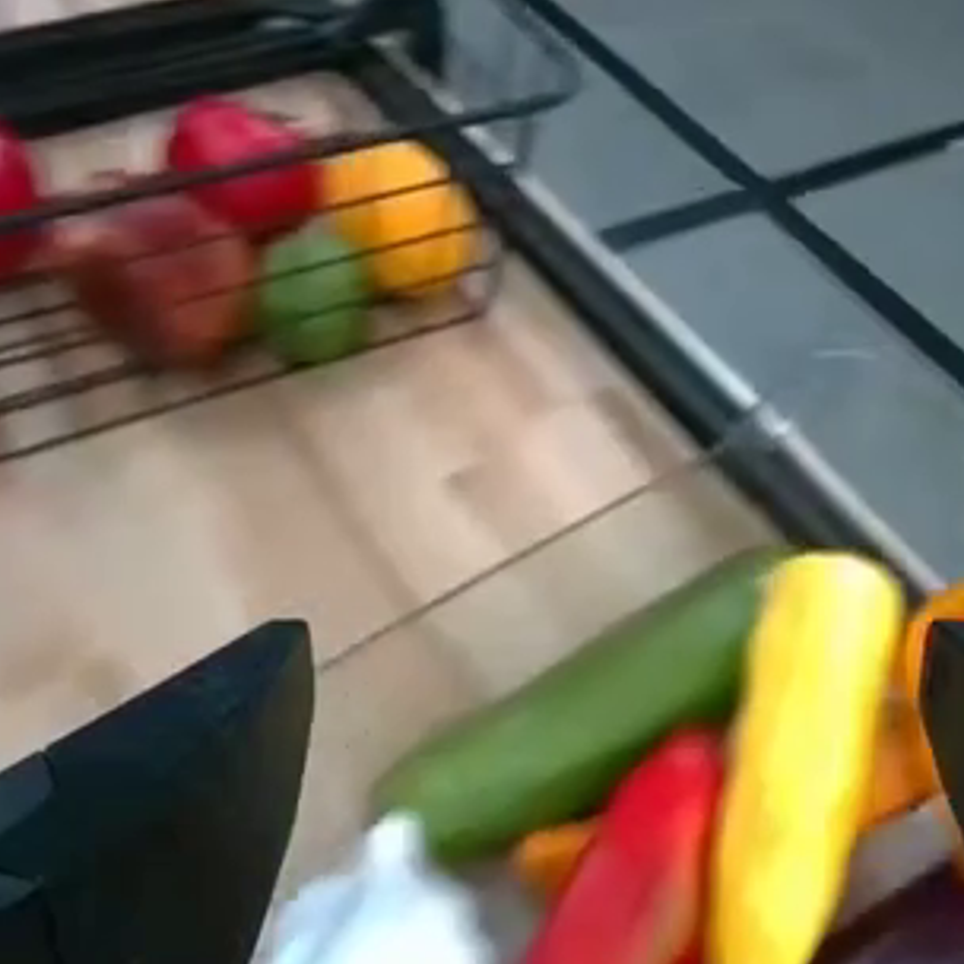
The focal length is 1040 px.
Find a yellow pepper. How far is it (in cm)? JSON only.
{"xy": [800, 768], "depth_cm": 26.3}
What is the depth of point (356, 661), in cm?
35.0
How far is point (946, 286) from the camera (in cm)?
188.2
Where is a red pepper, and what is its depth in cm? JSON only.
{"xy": [629, 886], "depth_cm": 25.8}
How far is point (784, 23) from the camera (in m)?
2.438
